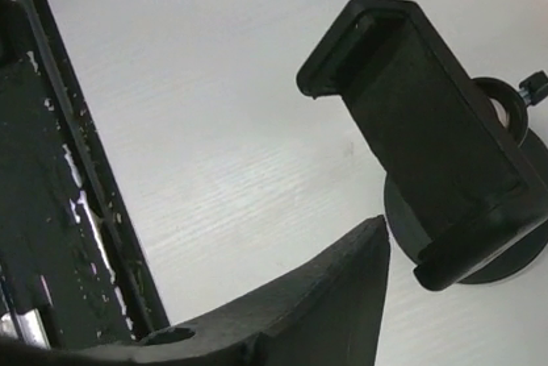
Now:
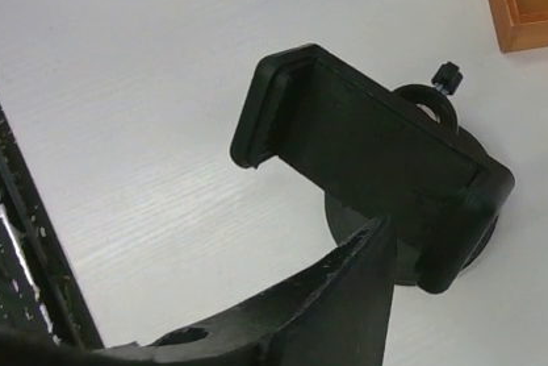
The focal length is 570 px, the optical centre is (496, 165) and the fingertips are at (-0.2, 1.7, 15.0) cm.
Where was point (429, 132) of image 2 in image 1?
[486, 127]
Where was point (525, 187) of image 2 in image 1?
out of view
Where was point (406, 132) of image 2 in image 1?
[464, 116]
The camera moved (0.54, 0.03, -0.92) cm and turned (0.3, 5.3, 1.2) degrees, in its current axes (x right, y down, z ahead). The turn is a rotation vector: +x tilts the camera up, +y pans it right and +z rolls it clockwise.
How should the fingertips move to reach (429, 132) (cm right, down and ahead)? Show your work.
Match in image 1: (486, 127)
Lens distortion: small
Corrected for the turn = (486, 127) rotated by (-0.3, -5.3, -1.2) degrees = (432, 131)
Parallax in x = 432 - 429 = 3 px, too small to triangulate
Depth by eye: about 15.0 cm
Right of the camera = (x - centre x) * depth / focal length = (429 - 496) * 15.0 / 570 = -1.8 cm
Down from the camera = (y - centre y) * depth / focal length = (132 - 165) * 15.0 / 570 = -0.9 cm
Offset = (right, down, depth) - fingertips = (-1.8, -0.9, 15.0) - (-0.2, 1.7, 15.0) = (-1.6, -2.6, 0.0) cm
Between the fingers? no
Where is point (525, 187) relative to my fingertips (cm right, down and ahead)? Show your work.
Match in image 1: out of view, so can't triangulate
Depth by eye: about 38.8 cm
Right of the camera = (x - centre x) * depth / focal length = (525 - 496) * 38.8 / 570 = 2.0 cm
Down from the camera = (y - centre y) * depth / focal length = (187 - 165) * 38.8 / 570 = 1.5 cm
Offset = (right, down, depth) - fingertips = (2.0, 1.5, 38.8) - (-0.2, 1.7, 15.0) = (2.2, -0.2, 23.8) cm
Between the fingers? no
